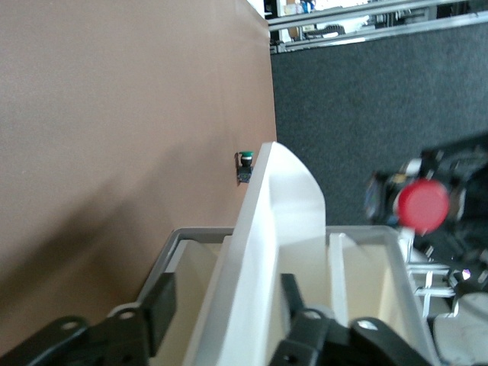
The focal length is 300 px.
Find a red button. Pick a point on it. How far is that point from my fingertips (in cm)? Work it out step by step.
Where the fingertips would meet: pixel (227, 298), depth ≈ 16.4 cm
Red button: pixel (424, 206), depth ≈ 31.2 cm
Ahead = object depth − fingertip depth = 31.2 − 16.4 = 14.8 cm
Right of the fingertips ≈ 20.0 cm
Down from the fingertips ≈ -4.1 cm
Total distance = √(ahead² + right² + down²) = √(14.8² + 20.0² + (-4.1)²) = 25.2 cm
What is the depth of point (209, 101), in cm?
58.2
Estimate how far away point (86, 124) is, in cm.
27.1
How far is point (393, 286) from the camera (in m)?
0.31
